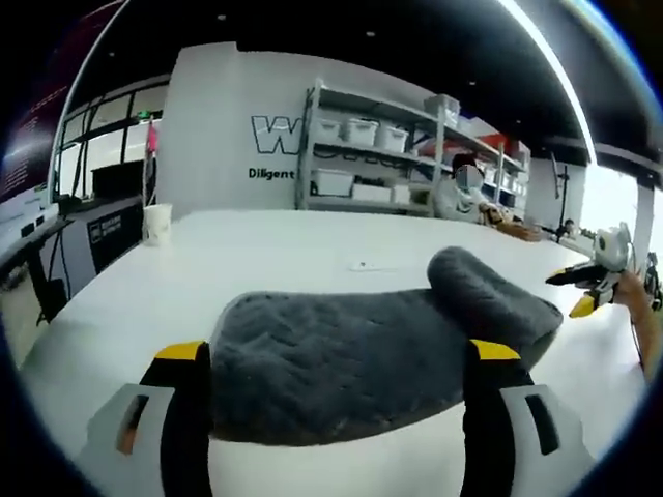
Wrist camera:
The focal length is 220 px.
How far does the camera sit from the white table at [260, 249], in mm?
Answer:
About 427 millimeters.
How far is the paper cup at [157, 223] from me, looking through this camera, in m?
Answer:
About 0.353 meters.
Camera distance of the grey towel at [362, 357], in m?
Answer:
About 0.164 meters.
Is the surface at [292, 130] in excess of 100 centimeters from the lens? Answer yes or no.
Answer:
Yes.
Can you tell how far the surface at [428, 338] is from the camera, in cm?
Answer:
About 19.1 centimeters.
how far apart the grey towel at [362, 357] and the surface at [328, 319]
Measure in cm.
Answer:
About 5.9 centimeters.
